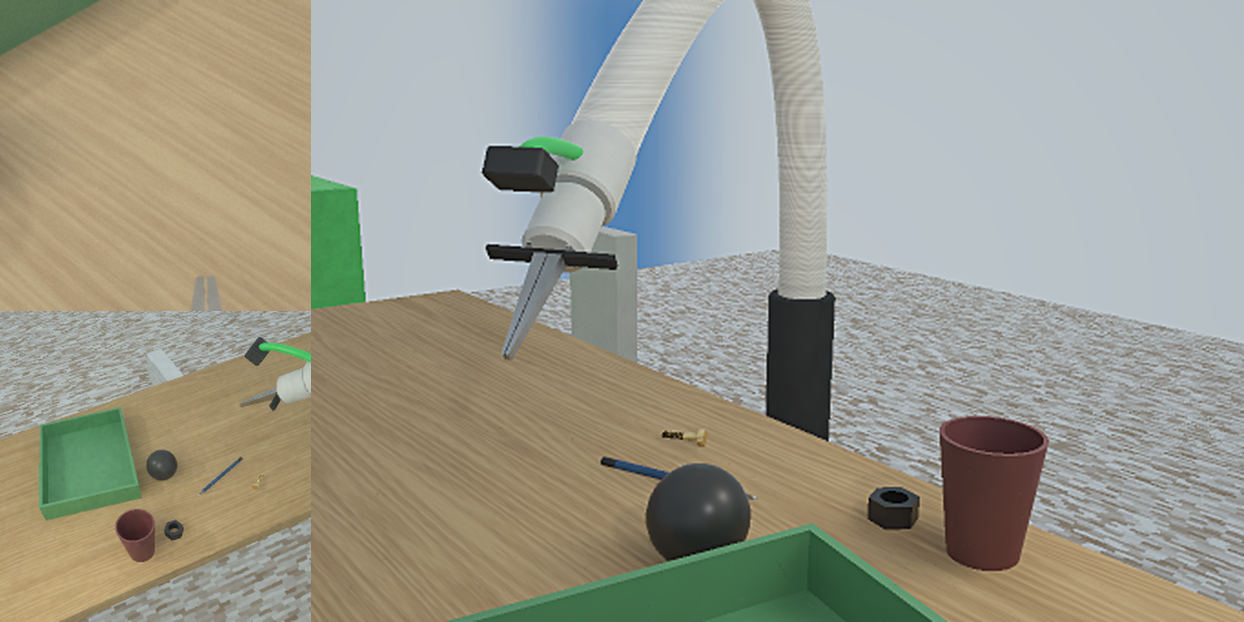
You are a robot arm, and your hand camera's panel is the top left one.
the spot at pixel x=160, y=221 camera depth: 22.9 cm
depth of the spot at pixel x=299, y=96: 26.5 cm
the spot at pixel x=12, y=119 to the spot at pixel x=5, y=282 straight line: 11.3 cm
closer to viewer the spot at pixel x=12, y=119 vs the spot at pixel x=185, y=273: the spot at pixel x=185, y=273
